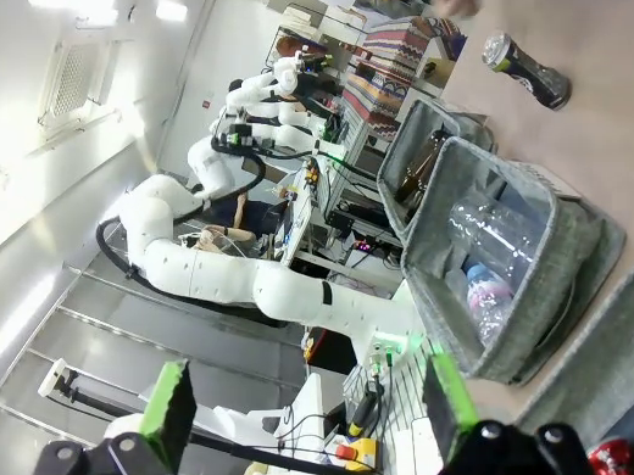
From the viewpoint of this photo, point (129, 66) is 11.3 ft away.
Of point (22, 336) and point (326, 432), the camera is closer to point (326, 432).
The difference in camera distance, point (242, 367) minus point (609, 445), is 11.2 ft.
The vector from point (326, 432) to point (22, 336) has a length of 9.6 ft.
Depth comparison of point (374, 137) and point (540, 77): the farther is point (374, 137).
